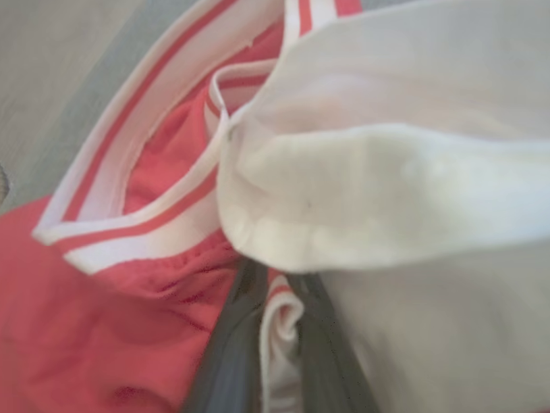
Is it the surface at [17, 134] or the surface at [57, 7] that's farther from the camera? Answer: The surface at [57, 7].
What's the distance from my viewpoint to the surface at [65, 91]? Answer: 558 mm.
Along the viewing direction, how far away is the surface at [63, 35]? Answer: 591 mm.
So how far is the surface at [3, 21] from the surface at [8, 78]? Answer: 126 mm.
